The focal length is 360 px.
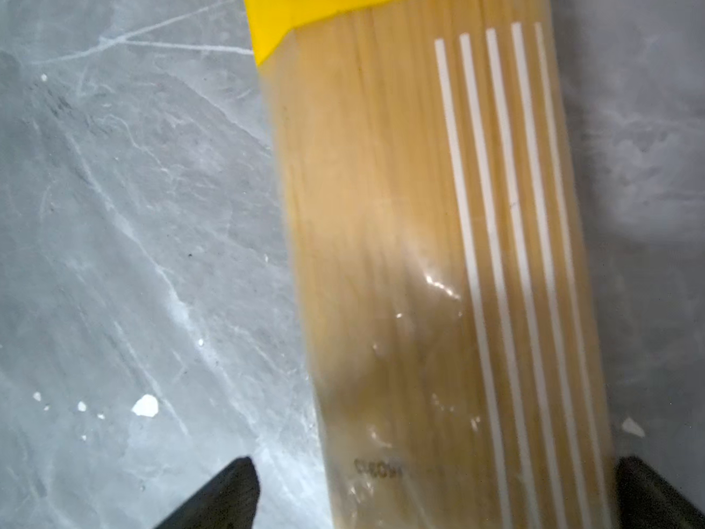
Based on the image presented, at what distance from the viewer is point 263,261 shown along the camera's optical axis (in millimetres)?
139

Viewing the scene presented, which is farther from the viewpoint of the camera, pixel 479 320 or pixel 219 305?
pixel 219 305

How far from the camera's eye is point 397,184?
8.2 cm

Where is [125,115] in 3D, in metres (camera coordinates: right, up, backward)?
(-0.086, 0.055, -0.167)

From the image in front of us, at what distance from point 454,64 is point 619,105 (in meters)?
0.050

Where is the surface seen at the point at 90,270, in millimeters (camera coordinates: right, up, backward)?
(-105, -3, -178)

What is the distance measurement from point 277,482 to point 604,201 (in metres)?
0.140

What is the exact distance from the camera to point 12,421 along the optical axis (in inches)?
7.98

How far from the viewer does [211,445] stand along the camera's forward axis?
0.152 metres

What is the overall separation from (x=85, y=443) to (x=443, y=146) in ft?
0.631

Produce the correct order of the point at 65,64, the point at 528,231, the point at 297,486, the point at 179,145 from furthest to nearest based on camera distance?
the point at 65,64, the point at 179,145, the point at 297,486, the point at 528,231

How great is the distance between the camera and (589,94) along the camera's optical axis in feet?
0.291

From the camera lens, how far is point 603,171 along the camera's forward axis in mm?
87

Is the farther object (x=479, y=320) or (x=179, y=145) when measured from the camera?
(x=179, y=145)

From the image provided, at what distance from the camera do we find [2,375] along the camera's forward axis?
0.205 meters

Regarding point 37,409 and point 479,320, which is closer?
point 479,320

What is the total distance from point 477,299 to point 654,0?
0.090 metres

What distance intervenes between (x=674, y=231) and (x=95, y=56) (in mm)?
218

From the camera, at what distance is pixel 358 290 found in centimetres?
8.7

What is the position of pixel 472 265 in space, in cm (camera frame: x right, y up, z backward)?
(2.7, 0.0, -7.6)

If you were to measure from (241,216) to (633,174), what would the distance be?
0.128 metres

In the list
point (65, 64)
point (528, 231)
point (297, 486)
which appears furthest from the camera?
point (65, 64)

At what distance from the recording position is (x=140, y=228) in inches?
6.50
